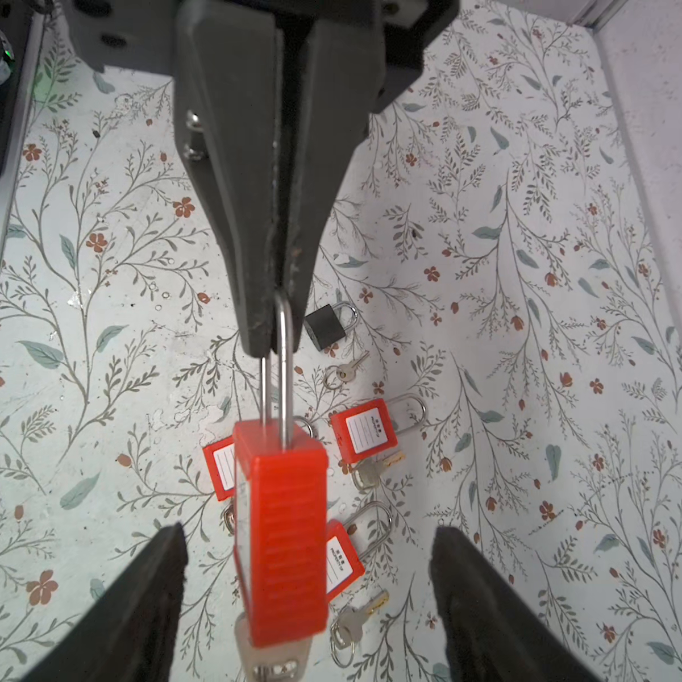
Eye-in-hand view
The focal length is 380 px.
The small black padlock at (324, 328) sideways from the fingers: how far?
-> Right 15 mm
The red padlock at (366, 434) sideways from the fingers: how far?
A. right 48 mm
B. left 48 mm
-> A
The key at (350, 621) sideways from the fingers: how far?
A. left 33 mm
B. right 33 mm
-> B
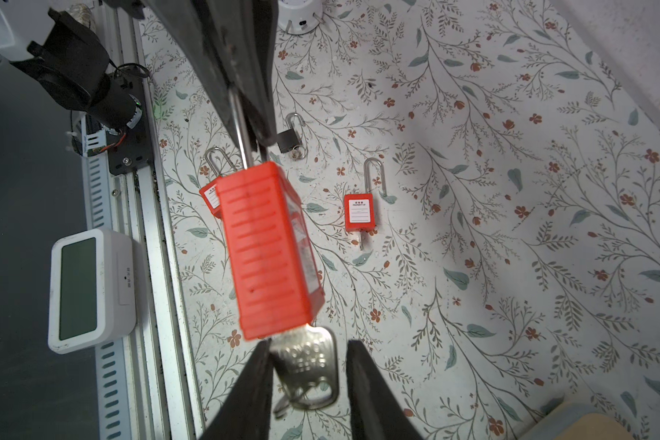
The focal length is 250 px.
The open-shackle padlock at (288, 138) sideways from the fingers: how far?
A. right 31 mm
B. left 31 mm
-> B
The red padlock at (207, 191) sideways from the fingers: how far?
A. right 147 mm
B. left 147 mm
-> B
